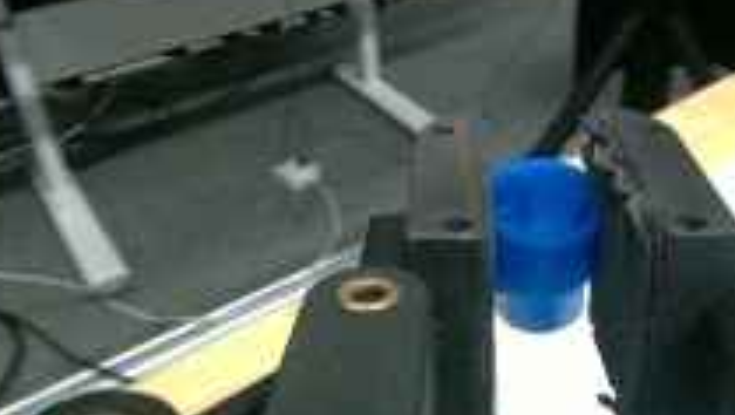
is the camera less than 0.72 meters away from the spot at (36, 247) No.
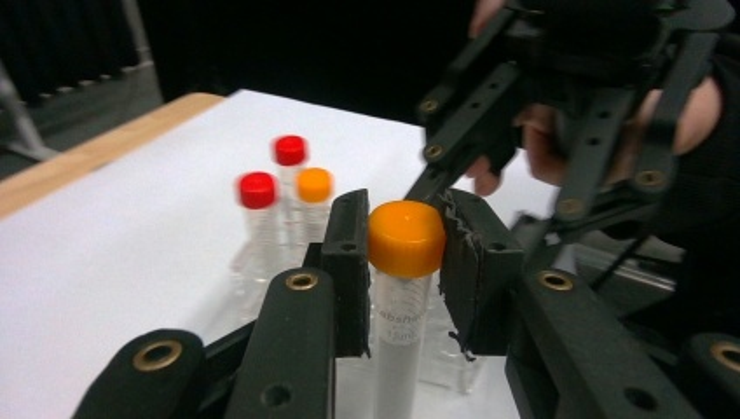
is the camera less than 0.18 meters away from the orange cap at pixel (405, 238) Yes.
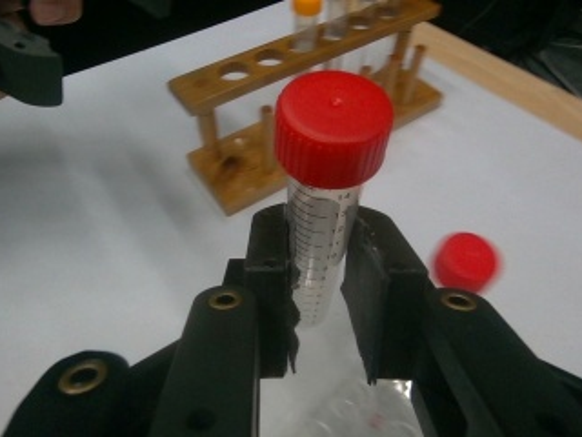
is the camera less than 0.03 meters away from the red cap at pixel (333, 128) No.
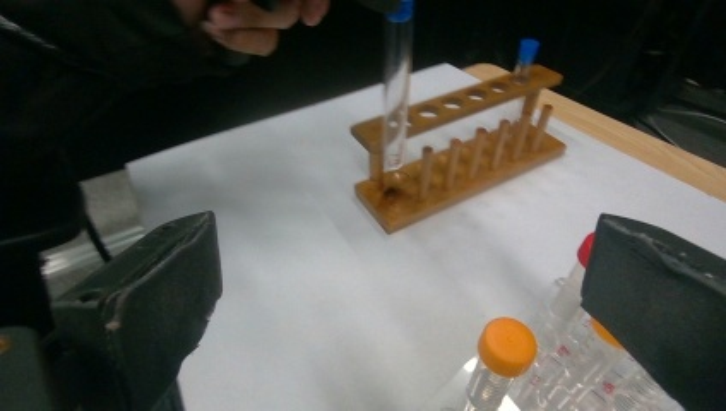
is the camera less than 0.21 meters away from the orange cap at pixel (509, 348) Yes.
